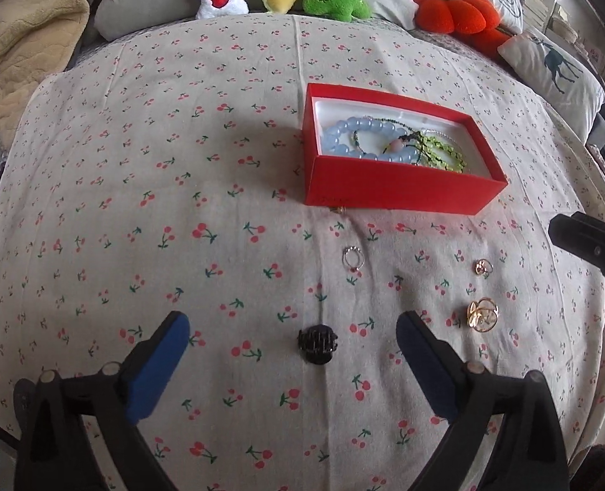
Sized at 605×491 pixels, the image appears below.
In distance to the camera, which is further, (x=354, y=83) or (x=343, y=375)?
(x=354, y=83)

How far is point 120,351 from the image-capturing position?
13.2 centimetres

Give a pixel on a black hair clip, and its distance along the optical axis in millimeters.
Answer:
(318, 345), 145 millimeters

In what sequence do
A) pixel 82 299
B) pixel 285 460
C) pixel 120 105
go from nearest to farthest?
pixel 285 460 < pixel 82 299 < pixel 120 105

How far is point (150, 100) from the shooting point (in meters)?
0.239

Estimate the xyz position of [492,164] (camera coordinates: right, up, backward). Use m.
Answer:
(0.181, 0.076, -0.186)

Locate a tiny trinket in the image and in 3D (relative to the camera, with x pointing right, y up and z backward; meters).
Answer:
(354, 268), at (0.037, -0.016, -0.181)

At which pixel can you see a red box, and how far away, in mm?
(386,185), 179 mm

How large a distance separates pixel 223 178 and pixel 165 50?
29.0cm

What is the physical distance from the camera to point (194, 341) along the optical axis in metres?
0.144

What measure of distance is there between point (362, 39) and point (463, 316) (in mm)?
405

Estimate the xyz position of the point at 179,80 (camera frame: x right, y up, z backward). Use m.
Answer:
(-0.162, 0.221, -0.263)

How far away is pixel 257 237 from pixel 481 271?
19.3cm

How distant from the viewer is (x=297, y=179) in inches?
8.25

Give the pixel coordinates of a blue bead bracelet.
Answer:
[344,133]

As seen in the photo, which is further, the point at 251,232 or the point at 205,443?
the point at 251,232

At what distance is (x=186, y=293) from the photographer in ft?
0.512

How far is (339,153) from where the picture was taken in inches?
6.97

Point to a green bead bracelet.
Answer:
(444,152)

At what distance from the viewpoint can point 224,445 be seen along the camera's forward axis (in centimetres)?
11.5

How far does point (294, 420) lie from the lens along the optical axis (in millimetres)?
128

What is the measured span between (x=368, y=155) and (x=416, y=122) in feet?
0.282
